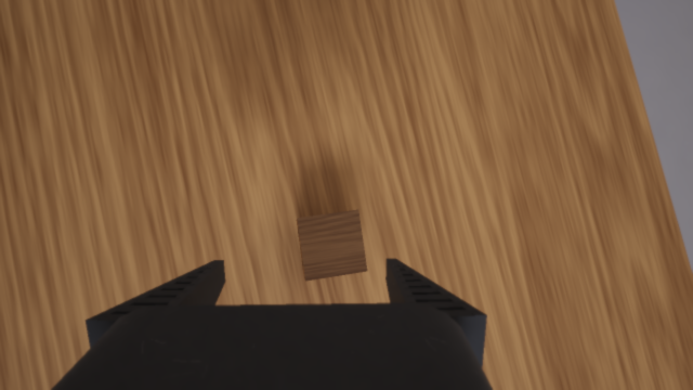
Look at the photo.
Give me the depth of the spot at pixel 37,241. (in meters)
0.247 meters

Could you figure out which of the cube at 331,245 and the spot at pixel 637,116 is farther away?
the spot at pixel 637,116

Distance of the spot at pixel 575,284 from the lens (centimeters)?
29.0 centimeters

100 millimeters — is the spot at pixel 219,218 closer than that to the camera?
nope

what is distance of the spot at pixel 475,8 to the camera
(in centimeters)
30.0 centimeters

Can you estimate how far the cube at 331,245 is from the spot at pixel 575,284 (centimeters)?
18.1 centimeters

